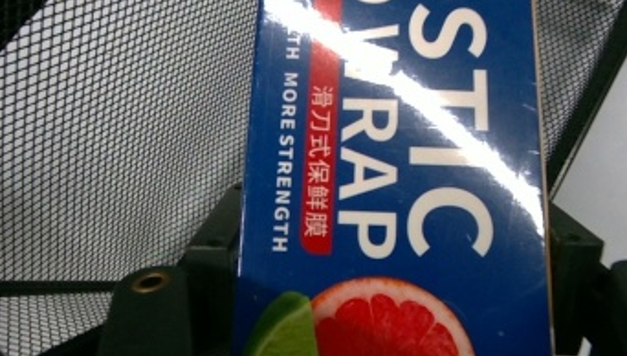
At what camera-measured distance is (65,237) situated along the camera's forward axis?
27.9cm

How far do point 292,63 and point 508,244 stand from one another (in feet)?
0.164

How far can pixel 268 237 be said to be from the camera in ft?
0.229

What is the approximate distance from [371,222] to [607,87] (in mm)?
150

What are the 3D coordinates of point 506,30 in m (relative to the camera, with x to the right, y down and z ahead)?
(0.035, -0.027, 0.070)

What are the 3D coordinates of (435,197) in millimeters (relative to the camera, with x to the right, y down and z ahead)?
(21, 3, 68)

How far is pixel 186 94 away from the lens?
0.285m

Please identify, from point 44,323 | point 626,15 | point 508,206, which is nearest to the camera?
point 508,206

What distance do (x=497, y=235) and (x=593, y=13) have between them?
0.228 m

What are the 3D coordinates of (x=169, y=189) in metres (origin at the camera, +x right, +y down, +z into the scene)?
(-0.093, 0.008, 0.268)

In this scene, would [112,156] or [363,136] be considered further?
[112,156]

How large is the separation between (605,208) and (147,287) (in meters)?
0.221

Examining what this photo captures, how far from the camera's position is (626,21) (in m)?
0.165

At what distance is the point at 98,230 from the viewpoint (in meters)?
0.274

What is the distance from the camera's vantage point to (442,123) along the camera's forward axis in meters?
0.070

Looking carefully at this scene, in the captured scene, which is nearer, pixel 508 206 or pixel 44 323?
pixel 508 206

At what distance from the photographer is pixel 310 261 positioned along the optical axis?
0.069 m

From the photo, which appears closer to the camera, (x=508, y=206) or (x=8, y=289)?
(x=508, y=206)

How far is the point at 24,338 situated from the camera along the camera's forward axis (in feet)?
0.880

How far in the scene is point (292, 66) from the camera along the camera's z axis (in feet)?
0.241

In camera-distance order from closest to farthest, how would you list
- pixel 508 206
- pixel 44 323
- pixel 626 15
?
pixel 508 206, pixel 626 15, pixel 44 323

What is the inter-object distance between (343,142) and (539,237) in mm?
38
